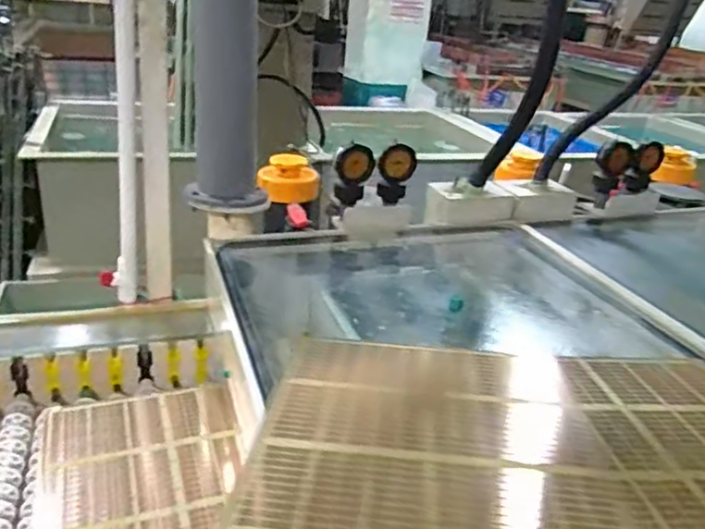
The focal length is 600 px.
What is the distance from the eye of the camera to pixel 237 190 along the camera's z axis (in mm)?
1105

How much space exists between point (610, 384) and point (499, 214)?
591 millimetres

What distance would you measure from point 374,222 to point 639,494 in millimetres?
735

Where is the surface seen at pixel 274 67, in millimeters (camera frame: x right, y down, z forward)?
(-266, -668, 2033)

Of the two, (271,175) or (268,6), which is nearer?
(271,175)

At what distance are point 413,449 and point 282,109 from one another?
5.851ft

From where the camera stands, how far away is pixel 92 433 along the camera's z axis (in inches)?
33.04

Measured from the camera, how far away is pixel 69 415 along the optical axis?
0.86m

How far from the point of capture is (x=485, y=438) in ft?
1.94

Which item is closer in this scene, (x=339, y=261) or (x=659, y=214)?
(x=339, y=261)

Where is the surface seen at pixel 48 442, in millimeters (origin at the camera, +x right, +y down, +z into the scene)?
(-417, 244, 820)

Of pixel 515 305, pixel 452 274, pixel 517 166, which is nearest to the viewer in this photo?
pixel 515 305

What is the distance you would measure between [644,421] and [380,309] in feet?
1.37

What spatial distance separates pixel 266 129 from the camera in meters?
2.16

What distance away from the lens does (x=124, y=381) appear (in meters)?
0.95

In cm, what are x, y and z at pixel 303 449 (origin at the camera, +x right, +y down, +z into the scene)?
(-4.5, 17.0, 54.7)

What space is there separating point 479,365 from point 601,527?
0.26 m

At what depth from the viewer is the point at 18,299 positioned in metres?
2.07

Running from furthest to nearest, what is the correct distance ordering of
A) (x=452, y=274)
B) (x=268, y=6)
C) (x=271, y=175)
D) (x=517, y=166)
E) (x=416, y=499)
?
(x=268, y=6)
(x=517, y=166)
(x=271, y=175)
(x=452, y=274)
(x=416, y=499)

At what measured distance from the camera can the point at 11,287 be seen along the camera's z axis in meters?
2.08

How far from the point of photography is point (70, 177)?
7.048ft

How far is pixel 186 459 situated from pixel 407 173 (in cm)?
64.9

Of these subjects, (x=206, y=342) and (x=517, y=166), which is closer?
(x=206, y=342)
